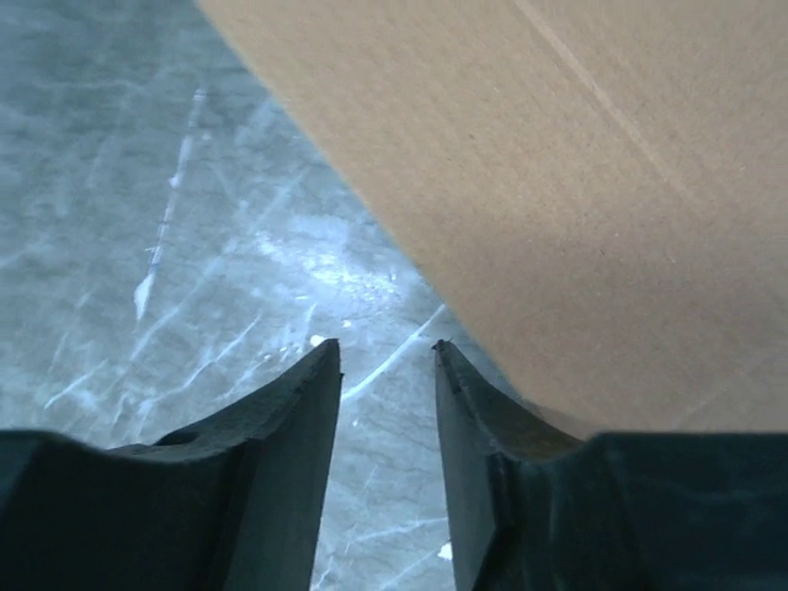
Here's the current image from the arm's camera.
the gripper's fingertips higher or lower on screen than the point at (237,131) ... lower
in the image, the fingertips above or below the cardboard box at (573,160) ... below
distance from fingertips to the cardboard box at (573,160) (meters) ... 0.094
